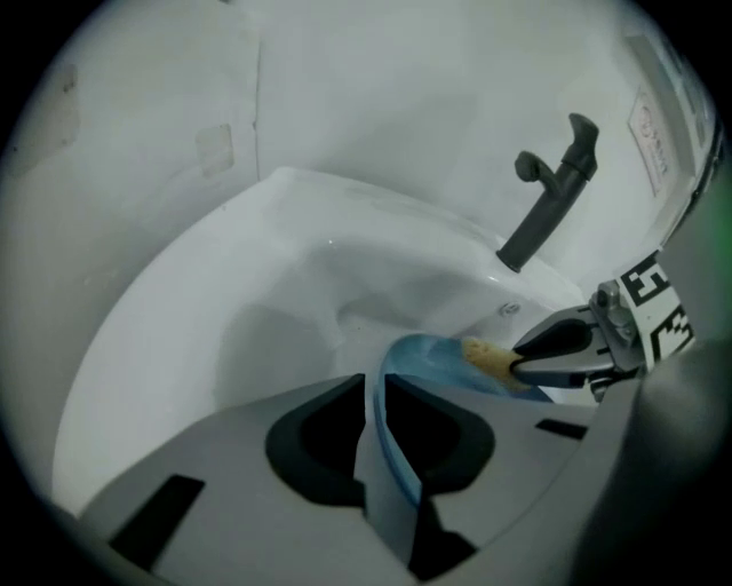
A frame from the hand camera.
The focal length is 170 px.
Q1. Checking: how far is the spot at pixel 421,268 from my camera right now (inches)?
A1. ~6.8in

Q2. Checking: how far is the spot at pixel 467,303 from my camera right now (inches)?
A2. ~7.7in

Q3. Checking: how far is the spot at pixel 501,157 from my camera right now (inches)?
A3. ~6.7in

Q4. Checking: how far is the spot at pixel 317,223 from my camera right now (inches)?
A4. ~6.0in

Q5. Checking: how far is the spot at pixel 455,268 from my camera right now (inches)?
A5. ~6.9in

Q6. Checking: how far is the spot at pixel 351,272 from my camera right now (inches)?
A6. ~6.8in

